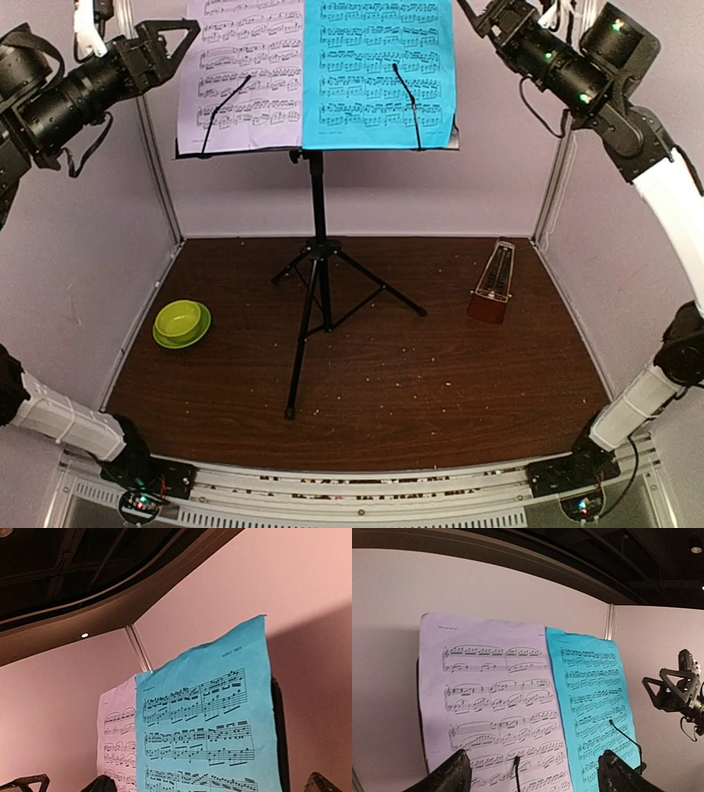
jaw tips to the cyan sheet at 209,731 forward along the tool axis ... 10 centimetres
